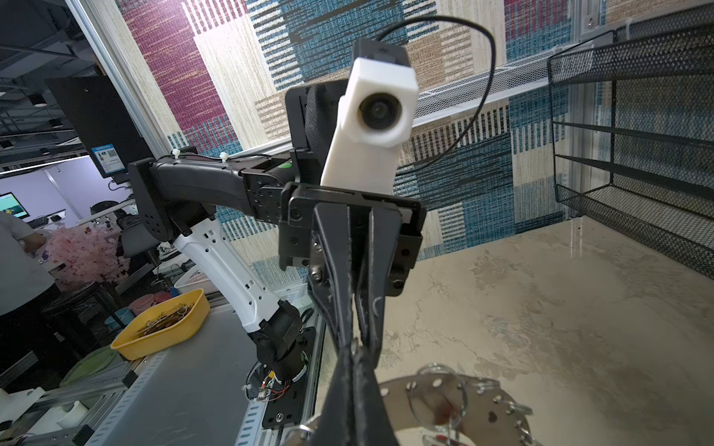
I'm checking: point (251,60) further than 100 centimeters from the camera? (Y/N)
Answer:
N
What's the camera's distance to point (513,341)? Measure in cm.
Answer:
43.0
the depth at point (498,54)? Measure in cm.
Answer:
57.5
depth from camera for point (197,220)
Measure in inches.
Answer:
16.0
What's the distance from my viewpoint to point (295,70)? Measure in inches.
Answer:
23.5
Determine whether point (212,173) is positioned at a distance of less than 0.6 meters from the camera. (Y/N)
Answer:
Y
